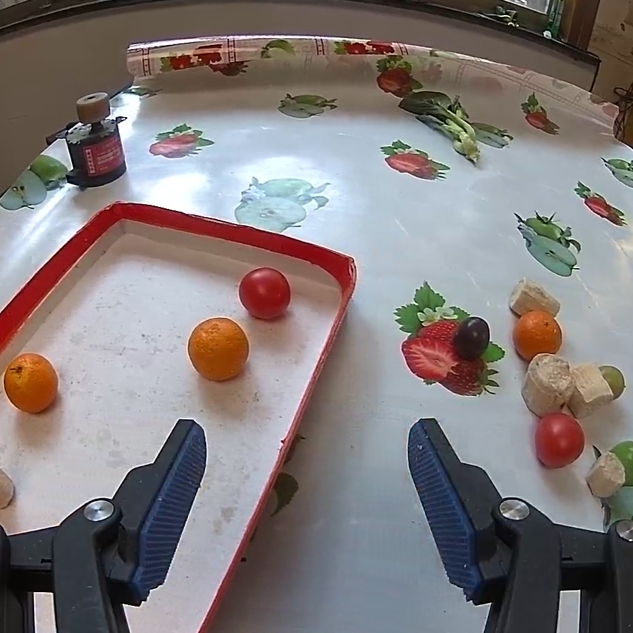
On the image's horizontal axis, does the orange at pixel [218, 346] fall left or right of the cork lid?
Right.

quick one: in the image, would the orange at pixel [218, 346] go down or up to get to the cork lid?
Up.

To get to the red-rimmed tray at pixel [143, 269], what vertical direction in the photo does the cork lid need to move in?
Down.

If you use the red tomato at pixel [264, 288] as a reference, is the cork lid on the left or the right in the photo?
Left.

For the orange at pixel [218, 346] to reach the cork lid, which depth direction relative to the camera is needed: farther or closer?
Farther.

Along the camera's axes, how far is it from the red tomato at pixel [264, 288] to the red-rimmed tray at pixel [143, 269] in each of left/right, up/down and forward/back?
Left 97 millimetres, up 18 millimetres and forward 42 millimetres.

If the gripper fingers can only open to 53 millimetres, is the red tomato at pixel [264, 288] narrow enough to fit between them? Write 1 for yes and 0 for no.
1

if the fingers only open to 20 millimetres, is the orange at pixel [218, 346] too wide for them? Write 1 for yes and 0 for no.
1

